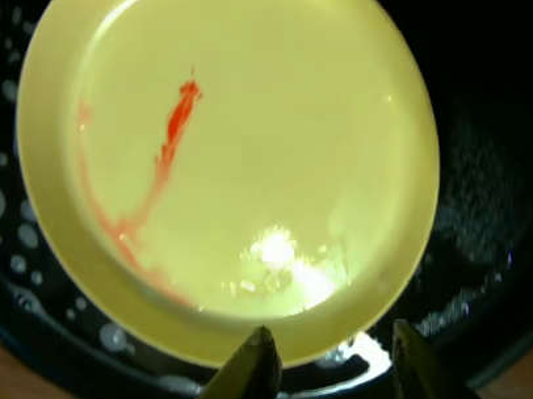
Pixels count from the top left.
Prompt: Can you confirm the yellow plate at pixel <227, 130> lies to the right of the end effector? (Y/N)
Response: N

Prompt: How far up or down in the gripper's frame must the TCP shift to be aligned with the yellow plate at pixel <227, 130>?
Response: up by 0.9 inches

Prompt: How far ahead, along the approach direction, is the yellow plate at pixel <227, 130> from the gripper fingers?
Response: 4.2 inches

